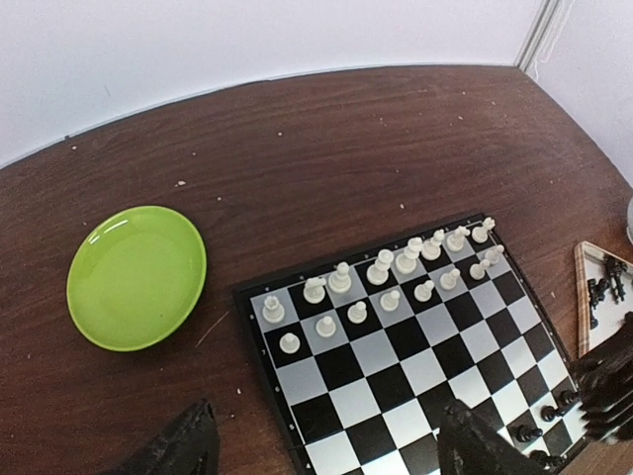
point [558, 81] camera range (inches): 23
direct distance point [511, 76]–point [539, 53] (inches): 6
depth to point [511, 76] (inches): 23
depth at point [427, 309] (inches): 11
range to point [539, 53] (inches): 24
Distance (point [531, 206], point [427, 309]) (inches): 9
